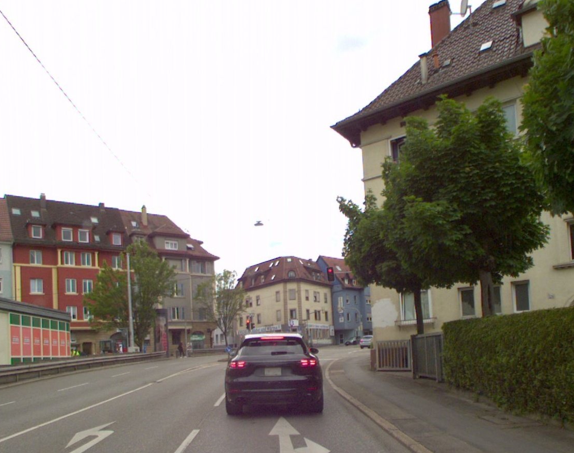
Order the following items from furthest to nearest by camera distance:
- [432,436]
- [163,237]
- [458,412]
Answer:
[163,237]
[458,412]
[432,436]

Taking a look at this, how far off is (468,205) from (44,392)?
47.8 feet

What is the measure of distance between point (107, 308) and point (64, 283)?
20.1 metres

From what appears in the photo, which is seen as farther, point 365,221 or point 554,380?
point 365,221

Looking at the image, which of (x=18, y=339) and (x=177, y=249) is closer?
(x=18, y=339)

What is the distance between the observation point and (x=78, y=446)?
6727 millimetres

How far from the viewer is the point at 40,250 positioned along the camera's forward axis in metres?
58.7

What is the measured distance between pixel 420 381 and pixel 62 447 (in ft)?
30.2

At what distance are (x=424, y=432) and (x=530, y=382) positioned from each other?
1.72m

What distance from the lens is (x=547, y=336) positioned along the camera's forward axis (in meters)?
6.79

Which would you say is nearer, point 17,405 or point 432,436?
point 432,436

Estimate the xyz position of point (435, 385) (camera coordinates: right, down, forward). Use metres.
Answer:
(3.54, 3.77, 11.69)

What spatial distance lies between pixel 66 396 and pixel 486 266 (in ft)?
40.1

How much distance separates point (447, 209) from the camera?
352 inches

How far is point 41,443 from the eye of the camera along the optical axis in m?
7.07

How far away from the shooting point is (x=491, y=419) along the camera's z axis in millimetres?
7484

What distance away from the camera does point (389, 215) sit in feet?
34.6

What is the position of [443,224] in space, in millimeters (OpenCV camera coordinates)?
(2654, 33, 8936)

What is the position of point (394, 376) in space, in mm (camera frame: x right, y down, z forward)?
(3323, 4596, 15087)

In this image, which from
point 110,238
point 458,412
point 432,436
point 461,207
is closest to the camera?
point 432,436

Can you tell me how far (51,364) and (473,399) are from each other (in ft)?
69.2

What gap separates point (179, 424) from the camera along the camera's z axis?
329 inches

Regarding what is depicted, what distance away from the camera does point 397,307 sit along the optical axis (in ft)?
62.1
